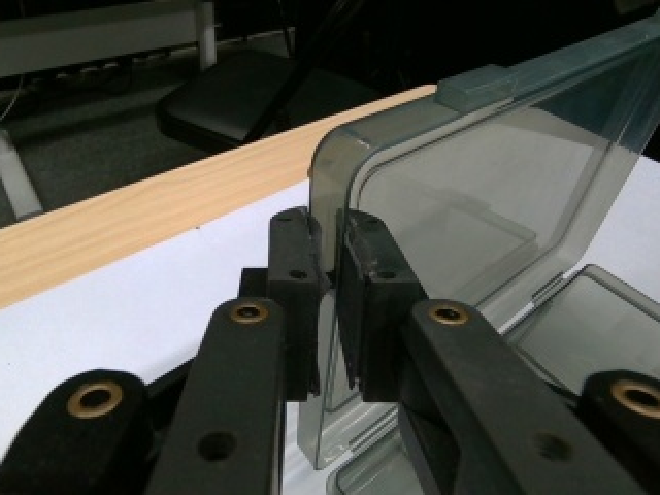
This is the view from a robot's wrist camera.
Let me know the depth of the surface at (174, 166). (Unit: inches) Approximately 56.7 inches.
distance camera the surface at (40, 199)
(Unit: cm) Somewhere near 124.8 centimetres.
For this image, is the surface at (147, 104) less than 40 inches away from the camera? No
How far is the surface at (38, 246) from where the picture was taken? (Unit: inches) Approximately 11.9 inches.
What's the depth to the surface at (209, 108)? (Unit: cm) Depth: 87.6 centimetres.
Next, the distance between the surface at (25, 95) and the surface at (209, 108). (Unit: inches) The distance is about 49.2 inches.
